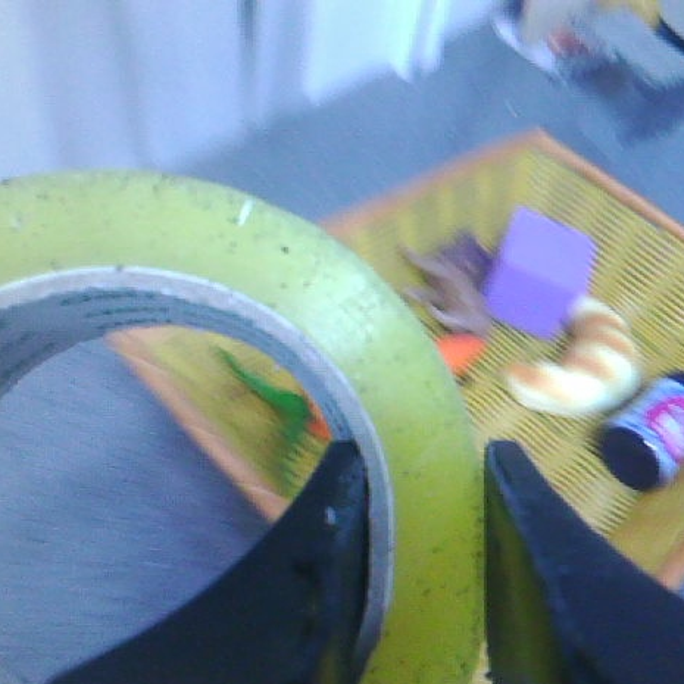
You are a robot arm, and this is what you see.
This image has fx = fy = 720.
Which sideways nudge to the purple block @ x=543, y=264 is the risky one with the tape nearby, right or left from the camera's view?
left
After a horizontal flip of the picture, would the tape sit further to the left or right than the purple block @ x=543, y=264?
right
Assuming the purple block @ x=543, y=264 and the tape were identical in real size, which would cover more pixels, the purple block @ x=543, y=264 or the tape?
the tape
If the rule is 'grab the purple block @ x=543, y=264 unless it is closer to the camera than the tape', should the purple block @ x=543, y=264 be grabbed?
yes
